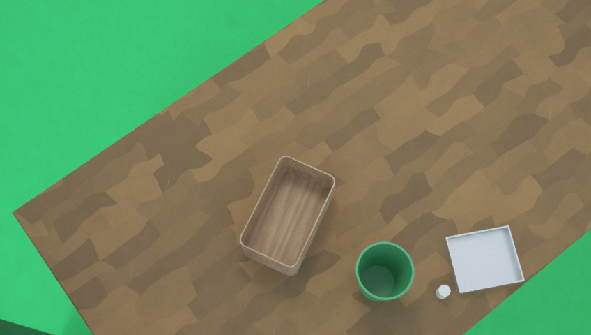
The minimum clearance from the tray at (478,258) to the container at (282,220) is 173 mm.
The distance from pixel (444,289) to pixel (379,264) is 97 mm.
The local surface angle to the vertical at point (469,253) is 90°.
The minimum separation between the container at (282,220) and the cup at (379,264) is 74 mm.
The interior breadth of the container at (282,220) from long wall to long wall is 83 mm.
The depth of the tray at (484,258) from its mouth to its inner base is 13 mm.
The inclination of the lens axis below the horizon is 72°.
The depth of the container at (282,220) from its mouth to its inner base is 69 mm.
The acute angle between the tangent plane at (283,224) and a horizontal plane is 0°.
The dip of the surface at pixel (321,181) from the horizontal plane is 90°.
